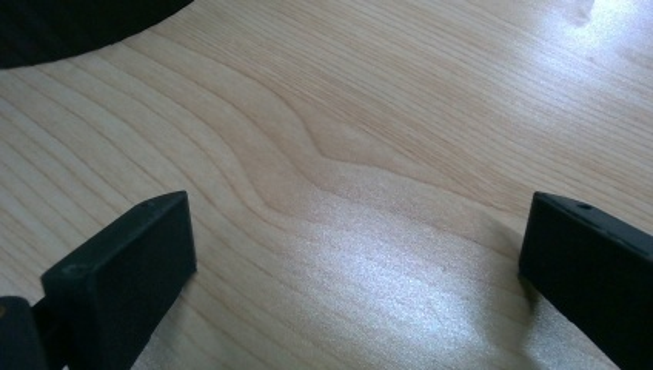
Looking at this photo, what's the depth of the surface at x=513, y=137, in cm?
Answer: 11.7 cm
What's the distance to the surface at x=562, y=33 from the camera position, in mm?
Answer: 138 mm
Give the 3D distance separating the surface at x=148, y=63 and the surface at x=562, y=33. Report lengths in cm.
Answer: 17.0 cm
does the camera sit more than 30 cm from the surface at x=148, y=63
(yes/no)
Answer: no
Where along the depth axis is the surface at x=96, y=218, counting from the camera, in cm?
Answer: 10.4 cm
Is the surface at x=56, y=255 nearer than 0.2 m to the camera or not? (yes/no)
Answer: yes
